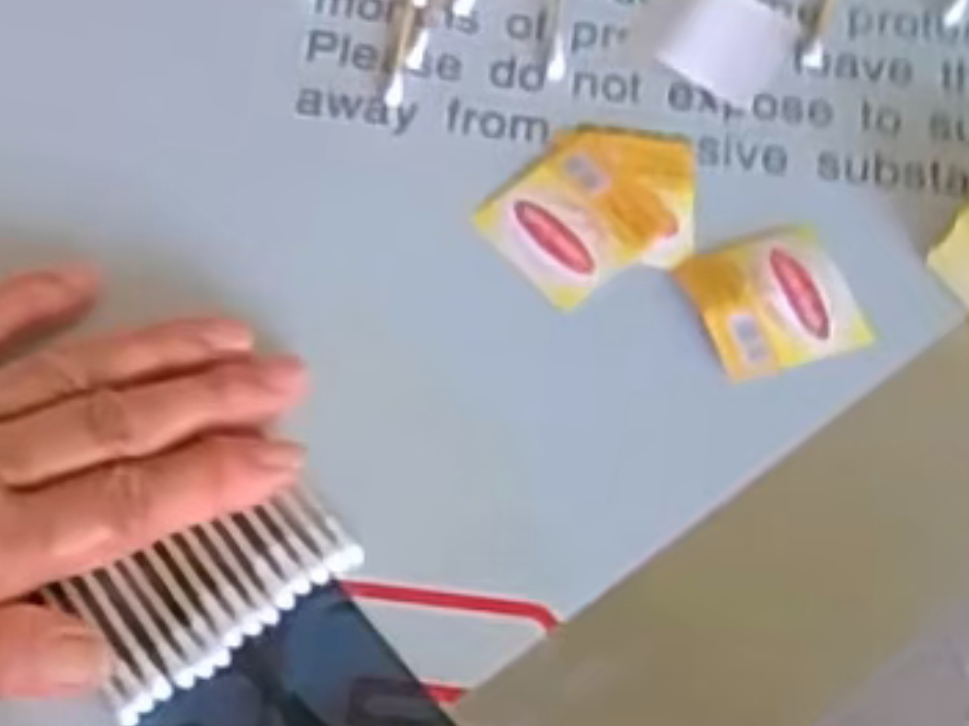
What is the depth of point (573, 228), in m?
0.432
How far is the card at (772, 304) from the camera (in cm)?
42.2
